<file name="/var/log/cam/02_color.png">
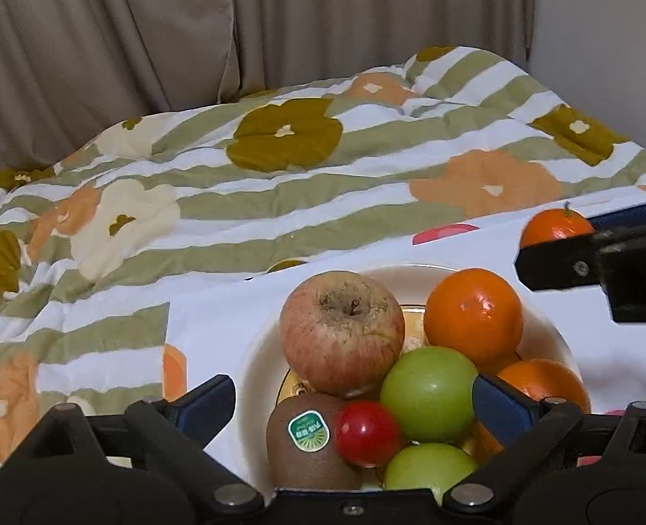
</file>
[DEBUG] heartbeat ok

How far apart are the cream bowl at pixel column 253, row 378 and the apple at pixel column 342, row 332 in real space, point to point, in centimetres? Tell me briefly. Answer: About 6.7 cm apart.
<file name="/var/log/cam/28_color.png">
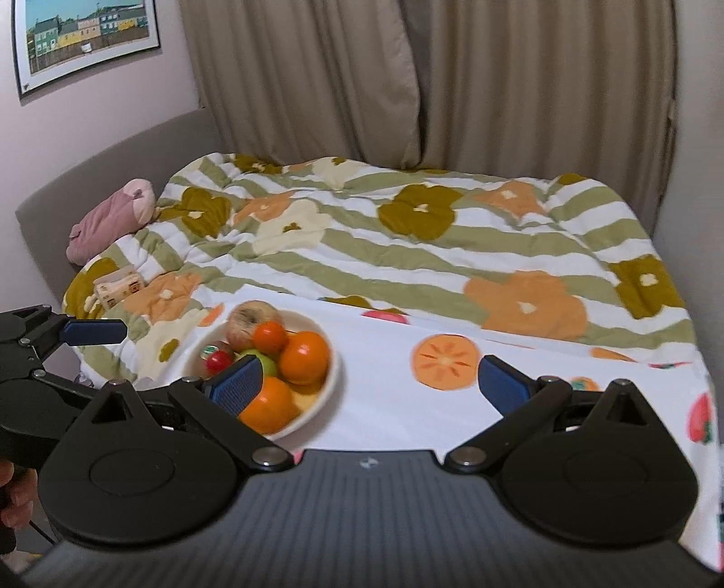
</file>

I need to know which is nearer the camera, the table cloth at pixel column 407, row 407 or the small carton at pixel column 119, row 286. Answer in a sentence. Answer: It looks like the table cloth is nearer.
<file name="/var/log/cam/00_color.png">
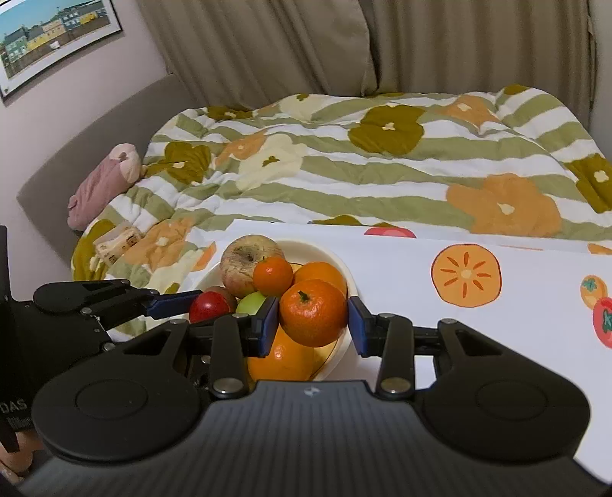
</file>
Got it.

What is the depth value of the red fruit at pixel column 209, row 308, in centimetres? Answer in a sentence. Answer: Its depth is about 20.0 cm.
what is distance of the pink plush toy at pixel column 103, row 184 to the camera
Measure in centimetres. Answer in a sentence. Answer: It's roughly 85.2 cm from the lens.
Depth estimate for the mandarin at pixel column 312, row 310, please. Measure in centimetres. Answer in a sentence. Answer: I'd say 13.1 cm.
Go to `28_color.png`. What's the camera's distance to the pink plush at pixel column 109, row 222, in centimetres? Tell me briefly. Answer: 89.4 cm or so.
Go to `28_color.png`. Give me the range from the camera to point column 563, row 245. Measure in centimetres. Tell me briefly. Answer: 75.1 cm.
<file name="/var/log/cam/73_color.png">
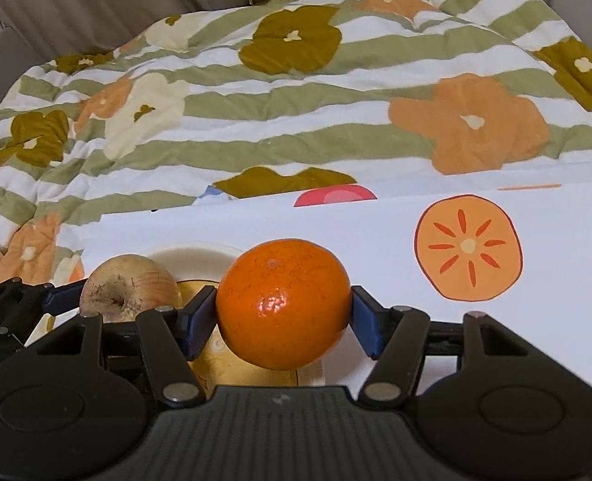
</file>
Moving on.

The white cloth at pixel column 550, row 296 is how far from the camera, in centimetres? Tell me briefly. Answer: Looks like 18.7 cm.
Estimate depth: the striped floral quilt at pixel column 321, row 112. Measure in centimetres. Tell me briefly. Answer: About 58.4 cm.
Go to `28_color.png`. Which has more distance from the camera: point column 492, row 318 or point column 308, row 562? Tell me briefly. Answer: Farther: point column 492, row 318
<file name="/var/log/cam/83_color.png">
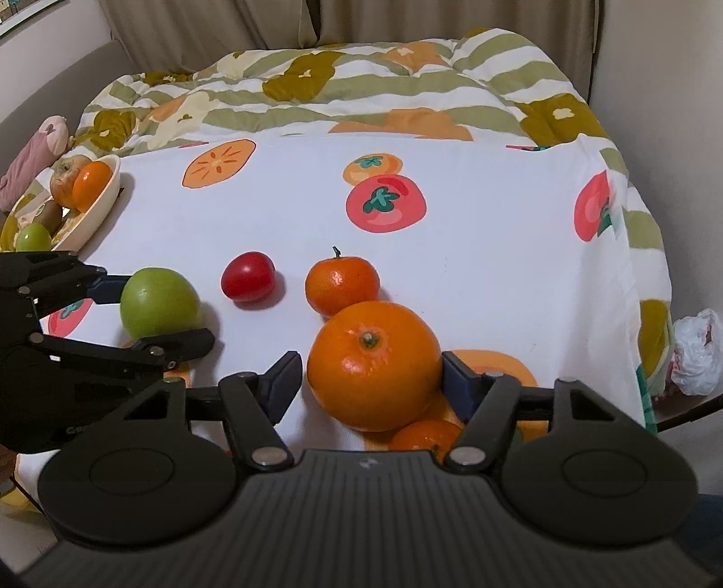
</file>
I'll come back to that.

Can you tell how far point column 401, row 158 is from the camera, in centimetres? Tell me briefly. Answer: About 27.1 cm from the camera.
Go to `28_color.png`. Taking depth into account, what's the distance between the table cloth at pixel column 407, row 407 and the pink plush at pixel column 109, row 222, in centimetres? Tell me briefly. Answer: About 112.7 cm, straight-line.
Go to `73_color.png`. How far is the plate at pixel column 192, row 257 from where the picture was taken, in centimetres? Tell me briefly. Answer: Looks like 23.7 cm.
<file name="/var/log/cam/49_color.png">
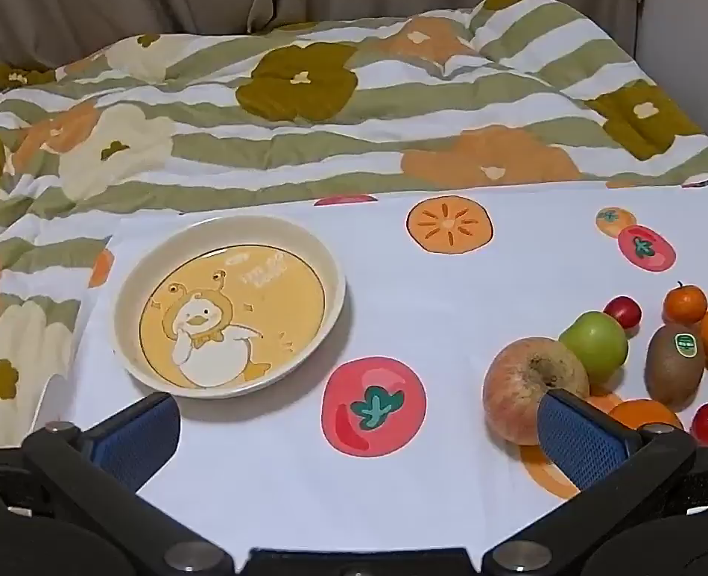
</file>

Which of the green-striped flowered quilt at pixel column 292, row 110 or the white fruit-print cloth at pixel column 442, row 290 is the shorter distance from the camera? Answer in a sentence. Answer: The white fruit-print cloth is closer to the camera.
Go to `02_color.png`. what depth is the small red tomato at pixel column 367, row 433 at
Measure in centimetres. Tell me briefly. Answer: Close to 16.6 cm.
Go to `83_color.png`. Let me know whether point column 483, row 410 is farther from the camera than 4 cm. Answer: yes
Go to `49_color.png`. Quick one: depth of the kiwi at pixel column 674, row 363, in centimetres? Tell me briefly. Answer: 35.6 cm or so.
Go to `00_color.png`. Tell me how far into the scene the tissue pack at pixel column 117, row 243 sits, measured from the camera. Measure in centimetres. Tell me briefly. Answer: 73.7 cm from the camera.
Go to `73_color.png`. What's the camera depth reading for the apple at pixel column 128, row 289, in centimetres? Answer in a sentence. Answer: The camera is 18.8 cm from the apple at pixel column 128, row 289.
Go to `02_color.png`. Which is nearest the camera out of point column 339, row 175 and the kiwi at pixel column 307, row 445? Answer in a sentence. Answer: I'd say the kiwi at pixel column 307, row 445.
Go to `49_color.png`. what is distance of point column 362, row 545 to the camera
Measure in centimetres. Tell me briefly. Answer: Around 32.6 cm.
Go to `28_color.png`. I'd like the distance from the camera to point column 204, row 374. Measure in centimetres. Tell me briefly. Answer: 35.2 cm.
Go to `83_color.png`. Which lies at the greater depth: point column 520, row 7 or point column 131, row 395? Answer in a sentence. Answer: Point column 520, row 7 is the more distant one.
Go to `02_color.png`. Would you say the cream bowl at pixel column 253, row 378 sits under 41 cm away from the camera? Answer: yes
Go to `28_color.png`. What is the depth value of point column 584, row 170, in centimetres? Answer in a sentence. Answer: That's 109.6 cm.
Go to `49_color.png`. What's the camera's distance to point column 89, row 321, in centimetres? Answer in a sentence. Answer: Point column 89, row 321 sits about 46.5 cm away.
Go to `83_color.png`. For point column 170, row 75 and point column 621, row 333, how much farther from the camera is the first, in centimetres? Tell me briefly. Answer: By about 108.6 cm.
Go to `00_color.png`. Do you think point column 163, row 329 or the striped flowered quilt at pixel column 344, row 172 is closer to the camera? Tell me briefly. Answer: Closer: point column 163, row 329
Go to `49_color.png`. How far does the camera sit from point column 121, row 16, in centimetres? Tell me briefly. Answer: Around 128.7 cm.
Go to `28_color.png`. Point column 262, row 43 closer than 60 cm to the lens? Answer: no
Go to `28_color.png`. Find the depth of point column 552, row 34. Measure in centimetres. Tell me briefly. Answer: Estimated at 82.6 cm.
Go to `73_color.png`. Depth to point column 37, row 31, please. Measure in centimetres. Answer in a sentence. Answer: It's about 93.5 cm away.
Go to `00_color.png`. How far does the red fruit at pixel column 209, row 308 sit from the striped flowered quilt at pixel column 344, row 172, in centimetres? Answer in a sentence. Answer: My estimate is 64.0 cm.
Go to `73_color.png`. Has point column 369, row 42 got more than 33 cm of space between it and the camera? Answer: yes
